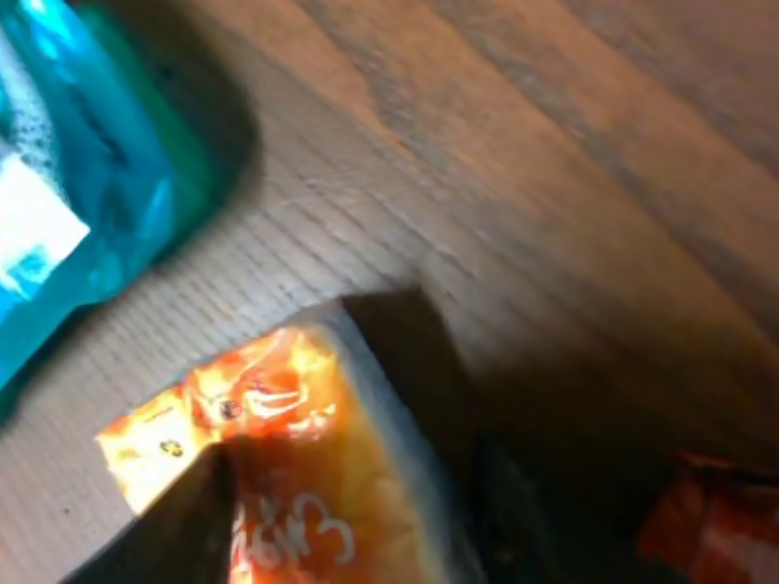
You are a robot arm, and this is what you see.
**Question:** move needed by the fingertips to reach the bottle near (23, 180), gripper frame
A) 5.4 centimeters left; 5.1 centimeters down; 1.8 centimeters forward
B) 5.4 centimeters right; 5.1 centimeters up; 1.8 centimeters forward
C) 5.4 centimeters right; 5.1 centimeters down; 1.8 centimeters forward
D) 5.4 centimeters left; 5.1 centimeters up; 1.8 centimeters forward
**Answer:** D

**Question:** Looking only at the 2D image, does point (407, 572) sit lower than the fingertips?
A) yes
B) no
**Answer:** A

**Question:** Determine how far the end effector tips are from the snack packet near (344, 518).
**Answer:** 1.6 centimeters

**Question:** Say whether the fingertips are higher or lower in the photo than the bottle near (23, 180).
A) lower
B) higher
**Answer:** A

